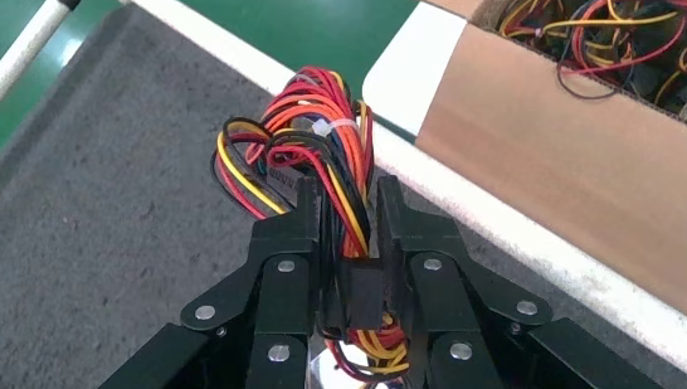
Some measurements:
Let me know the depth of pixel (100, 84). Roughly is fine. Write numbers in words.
Sixty-seven centimetres
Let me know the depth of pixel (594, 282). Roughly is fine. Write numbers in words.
Thirty-five centimetres
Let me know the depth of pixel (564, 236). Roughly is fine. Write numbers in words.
Forty-two centimetres
